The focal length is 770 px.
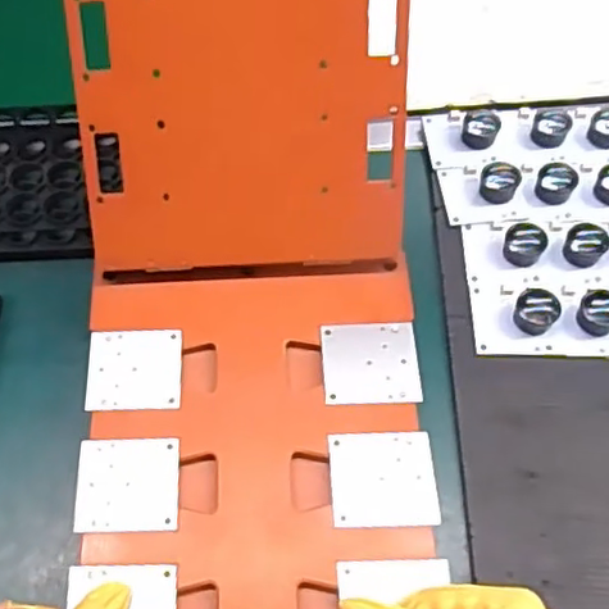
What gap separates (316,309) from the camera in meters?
0.41

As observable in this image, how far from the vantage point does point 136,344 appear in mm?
391

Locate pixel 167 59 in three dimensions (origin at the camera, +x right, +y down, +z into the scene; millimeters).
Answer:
(-67, -117, 366)

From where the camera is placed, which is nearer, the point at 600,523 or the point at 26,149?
the point at 600,523

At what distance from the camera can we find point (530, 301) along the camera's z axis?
425mm

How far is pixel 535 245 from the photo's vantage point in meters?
0.45

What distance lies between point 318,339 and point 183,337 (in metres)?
0.07

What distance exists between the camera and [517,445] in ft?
1.32

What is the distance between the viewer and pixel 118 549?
33.7 cm

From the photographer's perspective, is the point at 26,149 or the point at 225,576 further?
the point at 26,149

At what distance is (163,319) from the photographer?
15.74 inches

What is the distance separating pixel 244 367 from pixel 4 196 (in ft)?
0.64

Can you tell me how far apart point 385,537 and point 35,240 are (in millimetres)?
268

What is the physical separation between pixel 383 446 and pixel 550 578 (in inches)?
3.90

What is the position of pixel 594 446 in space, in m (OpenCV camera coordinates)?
(0.144, 0.072, 0.400)

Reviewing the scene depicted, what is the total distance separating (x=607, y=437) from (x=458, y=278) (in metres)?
0.12

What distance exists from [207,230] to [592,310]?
0.21m

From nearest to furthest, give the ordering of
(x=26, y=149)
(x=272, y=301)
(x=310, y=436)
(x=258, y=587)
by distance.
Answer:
(x=258, y=587) < (x=310, y=436) < (x=272, y=301) < (x=26, y=149)

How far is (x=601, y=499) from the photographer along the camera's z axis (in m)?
0.39

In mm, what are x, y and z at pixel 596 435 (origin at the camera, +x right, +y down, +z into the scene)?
(145, 66, 402)

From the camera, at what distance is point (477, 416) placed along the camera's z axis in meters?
0.41

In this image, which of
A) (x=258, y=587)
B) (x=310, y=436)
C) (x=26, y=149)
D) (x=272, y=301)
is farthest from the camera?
(x=26, y=149)

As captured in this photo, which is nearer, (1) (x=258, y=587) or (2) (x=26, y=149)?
(1) (x=258, y=587)
